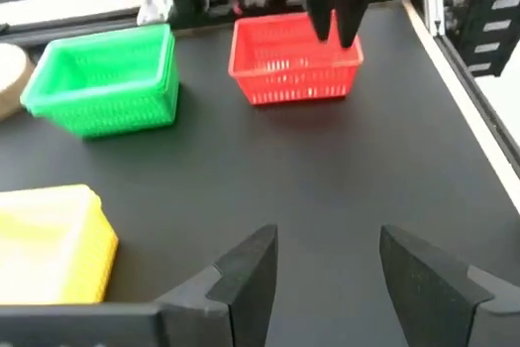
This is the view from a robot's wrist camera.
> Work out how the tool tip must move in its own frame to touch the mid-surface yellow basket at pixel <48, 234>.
26.1 cm left, 10.1 cm down, 18.0 cm forward
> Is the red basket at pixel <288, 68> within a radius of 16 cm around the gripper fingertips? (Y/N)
N
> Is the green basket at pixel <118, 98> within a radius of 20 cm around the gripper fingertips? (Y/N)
N
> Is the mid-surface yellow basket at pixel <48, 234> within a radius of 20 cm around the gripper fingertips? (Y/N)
N
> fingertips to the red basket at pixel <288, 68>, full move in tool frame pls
2.5 cm left, 5.1 cm up, 29.2 cm forward
